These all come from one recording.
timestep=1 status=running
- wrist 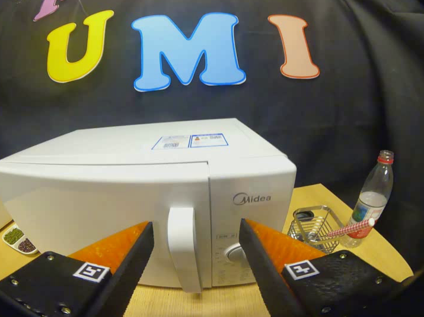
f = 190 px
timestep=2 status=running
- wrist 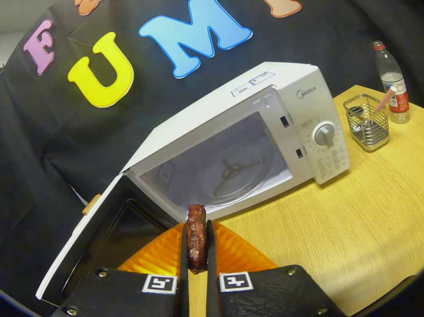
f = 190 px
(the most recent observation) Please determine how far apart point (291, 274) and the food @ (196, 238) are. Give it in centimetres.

Best guess: 6.1 cm.

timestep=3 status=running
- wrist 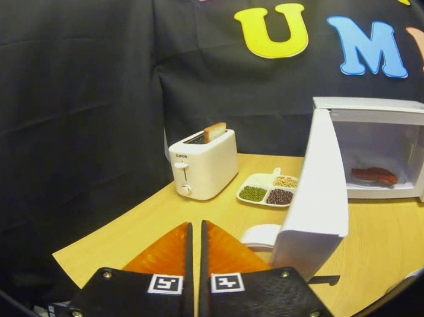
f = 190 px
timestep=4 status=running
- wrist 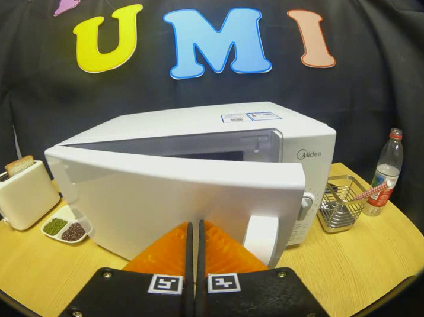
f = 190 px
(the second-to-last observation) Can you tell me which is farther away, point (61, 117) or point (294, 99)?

Point (294, 99) lies farther out.

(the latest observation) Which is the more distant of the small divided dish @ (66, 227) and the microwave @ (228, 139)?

The small divided dish sits farther back.

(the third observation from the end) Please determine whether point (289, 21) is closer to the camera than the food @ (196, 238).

No.

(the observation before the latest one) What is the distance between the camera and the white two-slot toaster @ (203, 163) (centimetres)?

I'd say 45.2 cm.

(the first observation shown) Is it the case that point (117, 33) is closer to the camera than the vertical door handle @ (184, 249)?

No.

